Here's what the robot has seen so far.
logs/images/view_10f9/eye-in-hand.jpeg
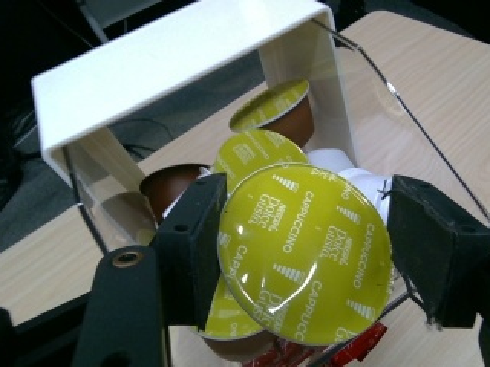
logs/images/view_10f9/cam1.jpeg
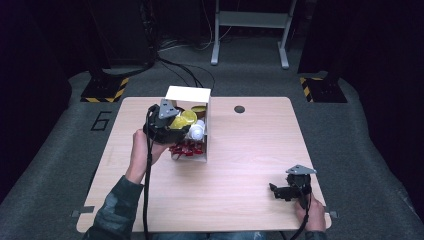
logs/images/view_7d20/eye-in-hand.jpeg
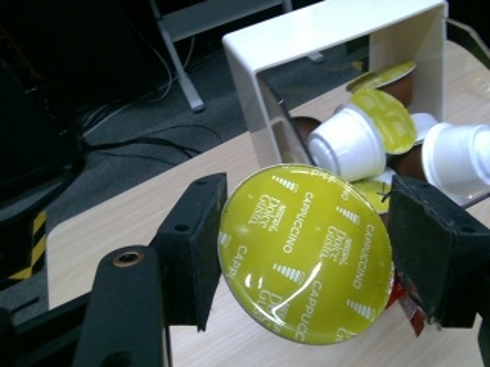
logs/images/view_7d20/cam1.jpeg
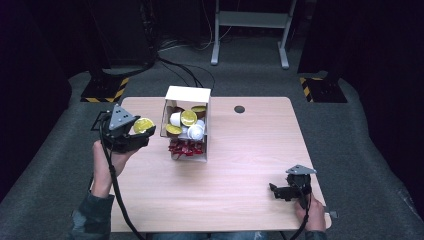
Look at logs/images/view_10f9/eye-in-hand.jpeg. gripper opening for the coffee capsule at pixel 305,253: 0.05 m.
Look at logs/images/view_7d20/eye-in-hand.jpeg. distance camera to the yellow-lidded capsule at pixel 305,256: 0.09 m.
